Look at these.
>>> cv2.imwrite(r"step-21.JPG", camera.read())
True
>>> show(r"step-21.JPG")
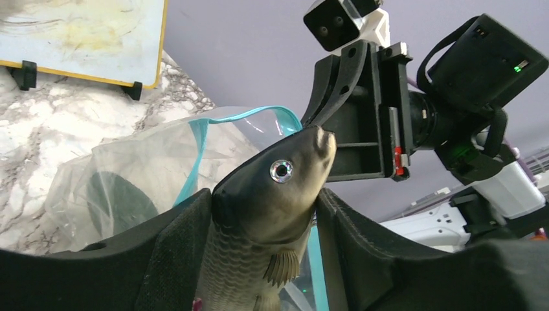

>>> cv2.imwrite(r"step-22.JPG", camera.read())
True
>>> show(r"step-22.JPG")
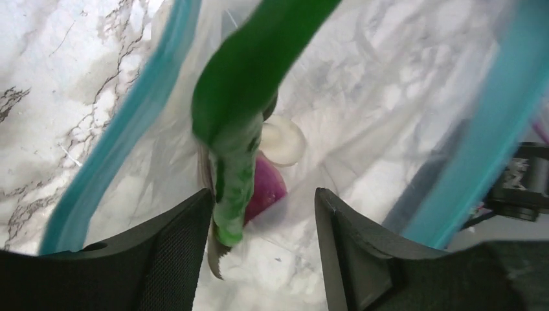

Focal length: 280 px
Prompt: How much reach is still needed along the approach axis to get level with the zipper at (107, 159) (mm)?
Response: Approximately 81mm.

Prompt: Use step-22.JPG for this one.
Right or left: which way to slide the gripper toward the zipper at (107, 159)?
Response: Left.

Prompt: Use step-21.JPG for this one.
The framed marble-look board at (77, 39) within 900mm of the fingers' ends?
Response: Yes.

